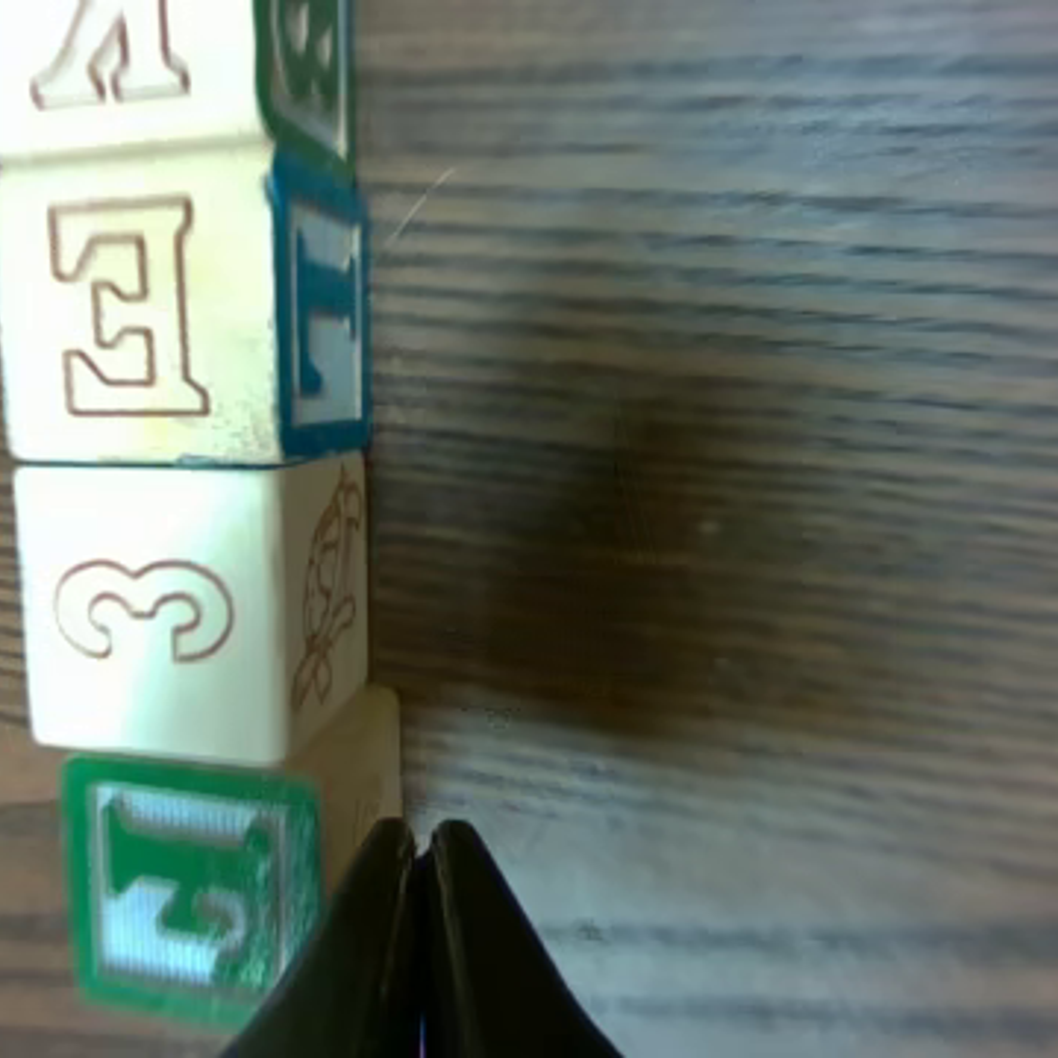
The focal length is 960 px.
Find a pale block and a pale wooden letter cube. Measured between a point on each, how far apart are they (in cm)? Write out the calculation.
Pale block: pixel (195, 568), depth: about 9.5 cm
Pale wooden letter cube: pixel (104, 74), depth: about 8.9 cm
Offset across the image: about 4.7 cm
Depth offset = 9.5 - 8.9 = 0.6 cm
Distance = sqrt(offset across the image^2 + depth offset^2) = sqrt(4.7^2 + 0.6^2) = 4.7 cm
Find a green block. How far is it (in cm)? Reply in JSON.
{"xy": [195, 839], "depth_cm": 10.0}
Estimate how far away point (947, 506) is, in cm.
10.5
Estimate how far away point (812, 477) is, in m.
0.108
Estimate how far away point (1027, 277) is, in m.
0.100
